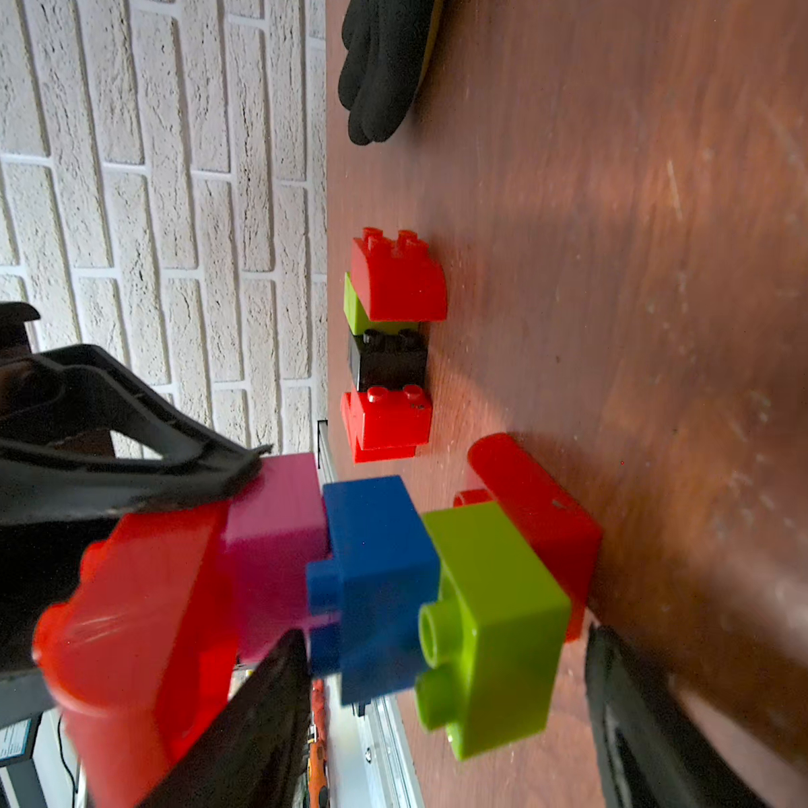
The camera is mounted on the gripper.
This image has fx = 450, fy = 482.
Compute the x-y correction (tool frame, no approach) needed to point the gripper at the pink brick @ (278, 534).
[A] left 3.7 centimetres / down 2.0 centimetres
[B] left 3.7 centimetres / up 2.0 centimetres
[C] right 3.7 centimetres / down 2.0 centimetres
[D] right 3.7 centimetres / up 2.0 centimetres
Answer:
B
How far must you still advance to be level with the pink brick @ (278, 534)?
Answer:
1.1 centimetres
Left/right offset of the lego @ (376, 579) with respect to the end effector?
Answer:
Left 1.5 centimetres
